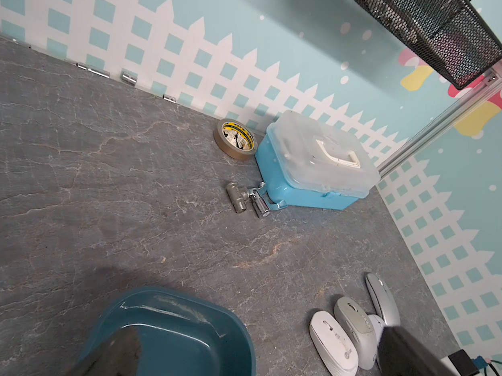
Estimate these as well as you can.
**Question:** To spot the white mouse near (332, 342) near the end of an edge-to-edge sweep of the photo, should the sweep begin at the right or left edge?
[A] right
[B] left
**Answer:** [B] left

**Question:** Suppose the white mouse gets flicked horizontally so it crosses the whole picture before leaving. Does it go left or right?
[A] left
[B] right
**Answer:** [A] left

